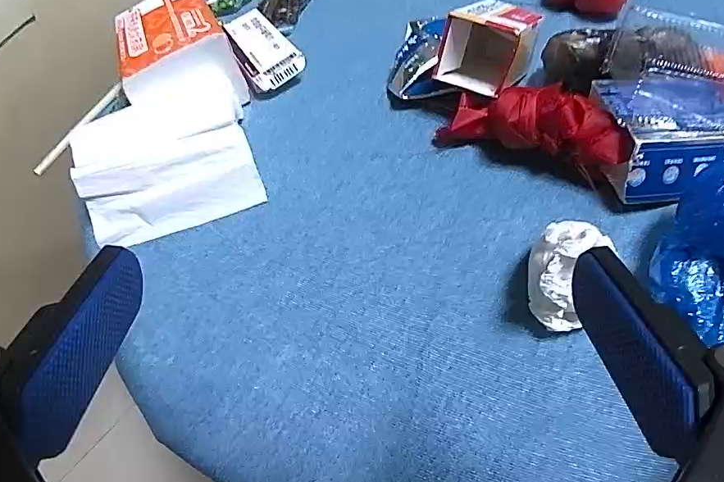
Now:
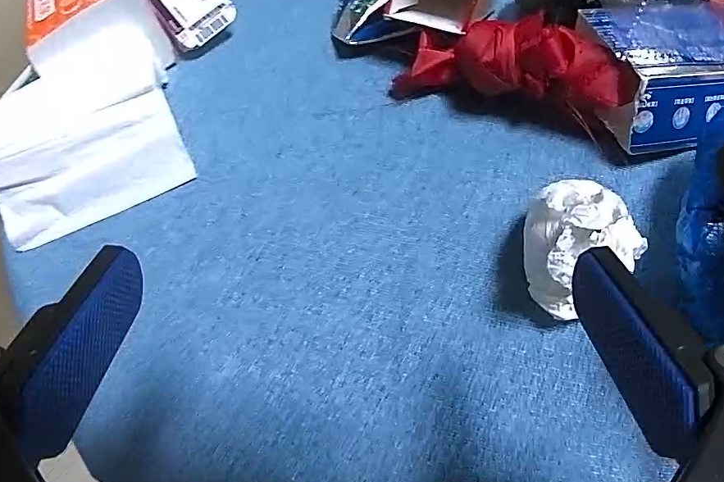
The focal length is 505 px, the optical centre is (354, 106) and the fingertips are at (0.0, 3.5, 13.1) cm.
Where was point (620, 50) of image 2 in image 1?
[621, 117]
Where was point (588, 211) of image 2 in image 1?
[573, 244]
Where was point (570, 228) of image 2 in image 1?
[558, 257]
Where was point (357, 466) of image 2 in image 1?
[381, 435]
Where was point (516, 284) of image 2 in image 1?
[521, 302]
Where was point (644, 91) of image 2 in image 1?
[638, 152]
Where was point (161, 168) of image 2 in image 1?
[237, 191]
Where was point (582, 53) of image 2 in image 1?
[590, 118]
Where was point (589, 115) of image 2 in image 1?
[594, 169]
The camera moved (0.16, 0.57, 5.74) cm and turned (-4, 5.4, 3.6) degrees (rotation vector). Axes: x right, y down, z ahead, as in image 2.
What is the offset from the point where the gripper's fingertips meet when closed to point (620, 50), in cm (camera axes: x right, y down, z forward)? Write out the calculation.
Same point in image 1: (621, 117)
Lens distortion: too large to triangulate
Depth ≈ 20.8 cm
Right of the camera ≈ 12.2 cm
Down from the camera ≈ -2.6 cm
From the fingertips = (right, down, depth) - fingertips = (12.2, -2.6, 20.8) - (0.0, 3.5, 13.1) = (12.2, -6.1, 7.7) cm
Between the fingers? no
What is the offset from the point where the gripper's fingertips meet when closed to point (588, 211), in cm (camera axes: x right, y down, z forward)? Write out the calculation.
Same point in image 1: (573, 244)
Lens distortion: too large to triangulate
Depth ≈ 15.4 cm
Right of the camera ≈ 7.9 cm
Down from the camera ≈ 3.5 cm
From the fingertips = (right, down, depth) - fingertips = (7.9, 3.5, 15.4) - (0.0, 3.5, 13.1) = (7.9, 0.0, 2.3) cm
Between the fingers? no
